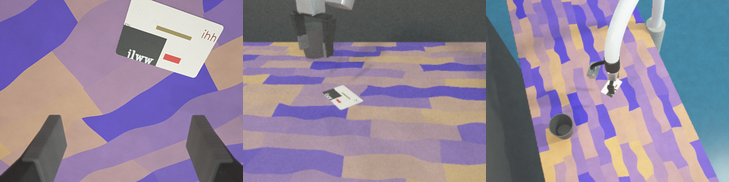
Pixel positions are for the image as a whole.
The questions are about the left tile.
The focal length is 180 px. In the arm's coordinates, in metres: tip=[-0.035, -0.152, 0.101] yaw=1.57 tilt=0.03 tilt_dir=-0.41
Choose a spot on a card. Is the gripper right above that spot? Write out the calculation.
Card: at (167, 37)
Where the gripper would land: (126, 61)
Error right in the image ≈ 0.037 m
Error up in the image ≈ 0.023 m
Image right, in the arm's axes = (cos(yaw), sin(yaw)) = (cos(1.57), sin(1.57)) = (0.001, 1.000)
Image up, in the arm's axes = (-sin(yaw), cos(yaw)) = (-1.000, 0.001)
Move = error right × image right + error up × image up = 0.037 × (0.001, 1.000) + 0.023 × (-1.000, 0.001) = (-0.023, 0.037) m
Goal = tip + move = (-0.035, -0.152) + (-0.023, 0.037) = (-0.058, -0.115) m
Distance to move = √((-0.023)² + 0.037²) = 0.044 m
Lined up (within 0.02 m)? 0.044 ≥ 0.02, so no
